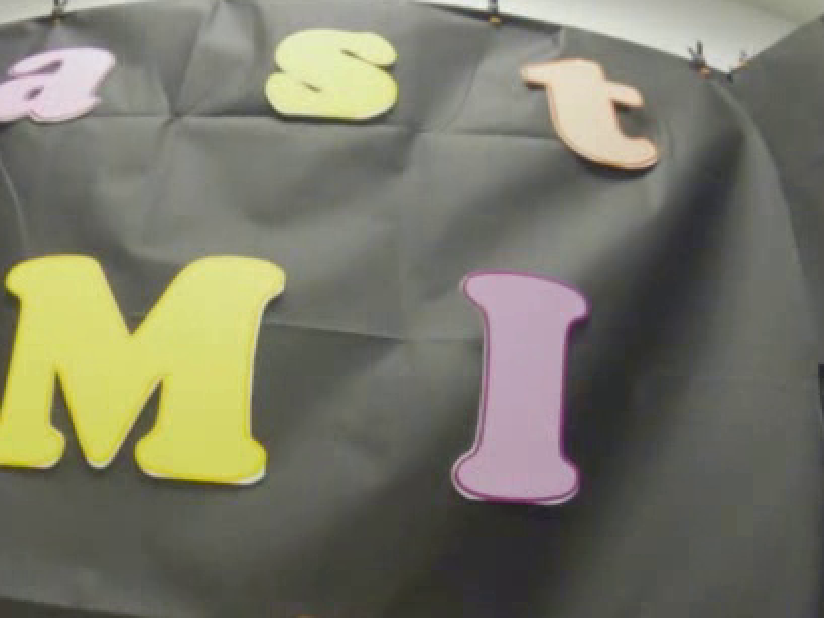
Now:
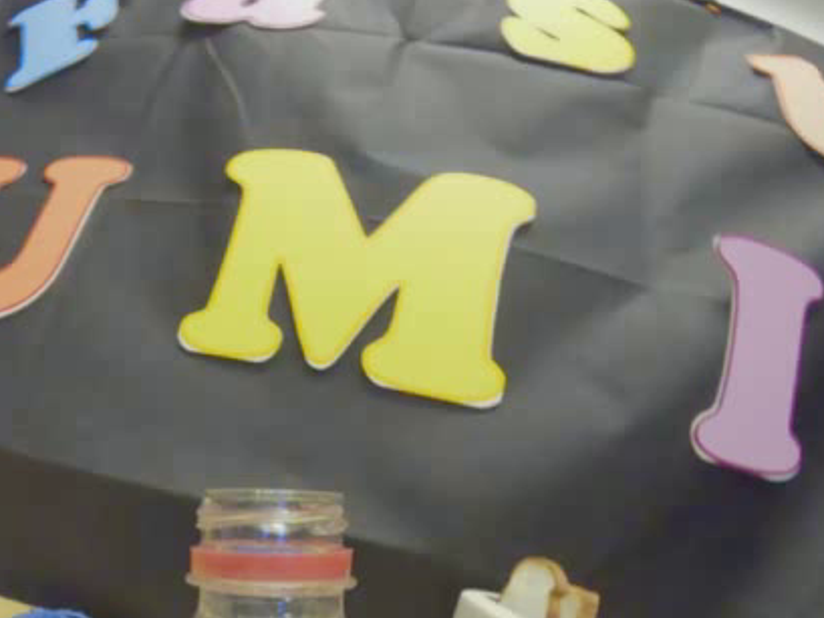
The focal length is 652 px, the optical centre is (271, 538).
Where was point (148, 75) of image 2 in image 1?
out of view
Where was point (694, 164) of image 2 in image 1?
[453, 199]
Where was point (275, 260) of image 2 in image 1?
[52, 369]
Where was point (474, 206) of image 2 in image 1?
[226, 289]
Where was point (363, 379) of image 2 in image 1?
[138, 472]
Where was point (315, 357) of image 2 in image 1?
[94, 457]
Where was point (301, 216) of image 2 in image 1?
[71, 322]
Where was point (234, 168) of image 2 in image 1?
[12, 279]
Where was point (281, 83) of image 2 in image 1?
[54, 183]
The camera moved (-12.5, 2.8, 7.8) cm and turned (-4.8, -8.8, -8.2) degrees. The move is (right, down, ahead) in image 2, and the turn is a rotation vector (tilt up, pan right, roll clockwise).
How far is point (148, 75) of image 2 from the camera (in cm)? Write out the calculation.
In image 1: out of view, so can't triangulate
Depth by eye ≈ 77.3 cm
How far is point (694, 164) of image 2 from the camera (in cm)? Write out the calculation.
In image 1: (453, 199)
Lens distortion: too large to triangulate
Depth by eye ≈ 58.0 cm
